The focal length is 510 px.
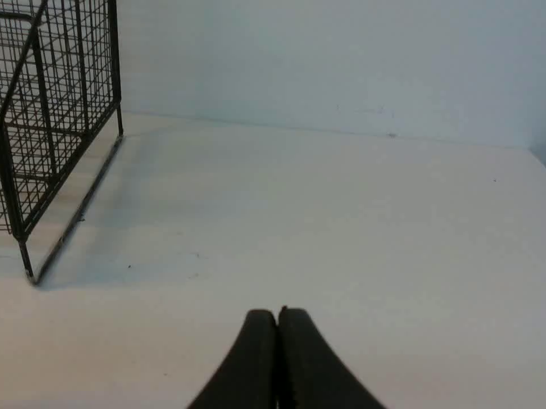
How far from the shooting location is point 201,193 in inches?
17.81

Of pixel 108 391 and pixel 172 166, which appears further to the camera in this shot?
pixel 172 166

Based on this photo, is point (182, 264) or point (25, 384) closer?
point (25, 384)

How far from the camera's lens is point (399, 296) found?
1.221 feet

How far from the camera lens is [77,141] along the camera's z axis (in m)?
0.441

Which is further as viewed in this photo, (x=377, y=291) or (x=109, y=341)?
(x=377, y=291)

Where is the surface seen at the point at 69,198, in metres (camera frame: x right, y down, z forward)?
(-0.169, -0.005, 0.421)

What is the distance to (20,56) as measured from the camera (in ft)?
0.933

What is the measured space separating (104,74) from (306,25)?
20.5 cm

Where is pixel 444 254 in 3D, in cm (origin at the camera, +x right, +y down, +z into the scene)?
(13.7, 4.0, 42.0)

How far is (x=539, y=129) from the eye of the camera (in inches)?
23.07

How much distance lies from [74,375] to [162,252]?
0.387ft

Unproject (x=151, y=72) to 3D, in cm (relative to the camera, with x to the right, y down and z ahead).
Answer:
(-13.1, -14.2, 55.1)

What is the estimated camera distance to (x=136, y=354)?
0.300 m

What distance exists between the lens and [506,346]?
345mm

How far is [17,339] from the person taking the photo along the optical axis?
297 millimetres

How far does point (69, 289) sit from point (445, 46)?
0.425m

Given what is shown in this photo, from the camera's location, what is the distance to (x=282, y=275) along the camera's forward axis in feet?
1.231

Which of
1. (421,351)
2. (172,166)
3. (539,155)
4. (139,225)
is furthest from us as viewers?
(539,155)

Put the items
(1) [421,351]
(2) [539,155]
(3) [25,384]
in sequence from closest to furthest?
(3) [25,384]
(1) [421,351]
(2) [539,155]

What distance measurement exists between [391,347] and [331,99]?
12.34 inches

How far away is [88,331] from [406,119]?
412mm

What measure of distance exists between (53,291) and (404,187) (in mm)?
327
